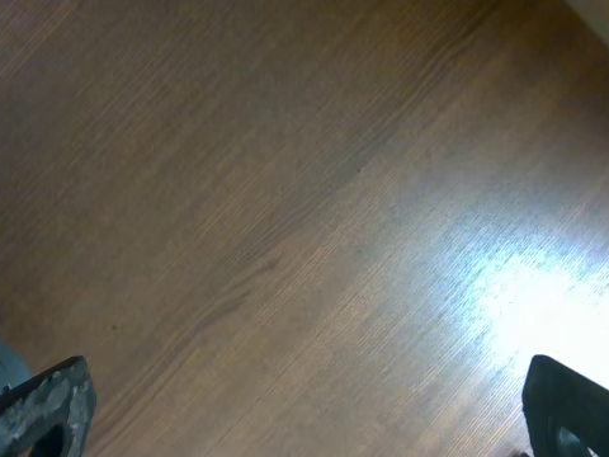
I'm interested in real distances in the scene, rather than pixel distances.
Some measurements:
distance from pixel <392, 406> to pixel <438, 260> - 14.6 cm
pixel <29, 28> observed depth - 35.0 cm
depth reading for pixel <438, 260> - 38.9 cm
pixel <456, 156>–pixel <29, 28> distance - 39.2 cm
